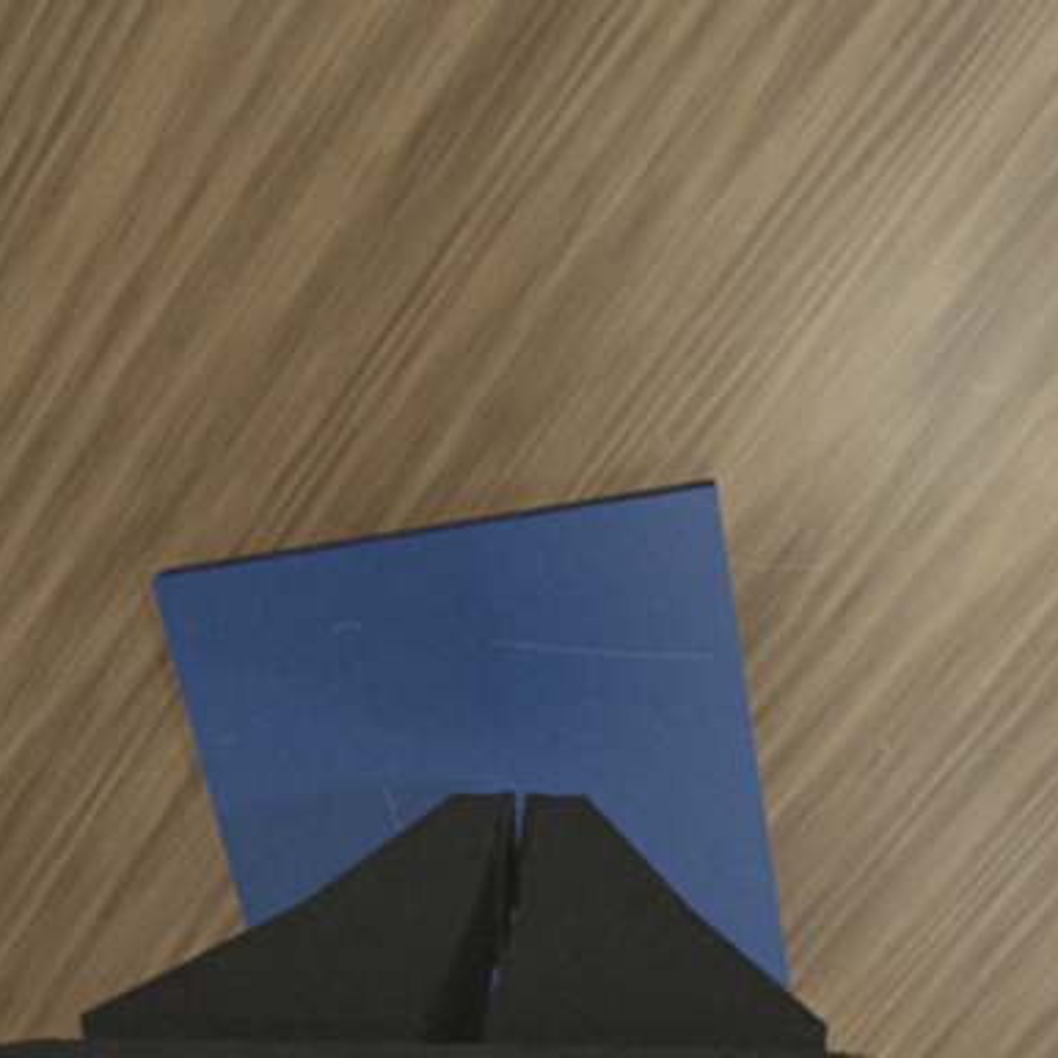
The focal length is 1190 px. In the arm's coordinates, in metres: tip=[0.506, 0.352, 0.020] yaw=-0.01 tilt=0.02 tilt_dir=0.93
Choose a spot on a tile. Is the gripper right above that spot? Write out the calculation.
Tile: at (483, 695)
Going straight down, the gripper lands at: (529, 771)
Gap right in the image ≈ -0.006 m
Gap up in the image ≈ 0.011 m
Image right, in the arm's axes = (cos(yaw), sin(yaw)) = (cos(-0.01), sin(-0.01)) = (1.000, -0.010)
Image up, in the arm's axes = (-sin(yaw), cos(yaw)) = (0.010, 1.000)
Move = gap right × image right + gap up × image up = -0.006 × (1.000, -0.010) + 0.011 × (0.010, 1.000) = (-0.006, 0.011) m
New position = tip + move = (0.506, 0.352) + (-0.006, 0.011) = (0.500, 0.363) m
Length of the move = √((-0.006)² + 0.011²) = 0.013 m
Lined up (within 0.02 m)? 0.013 < 0.02, so yes
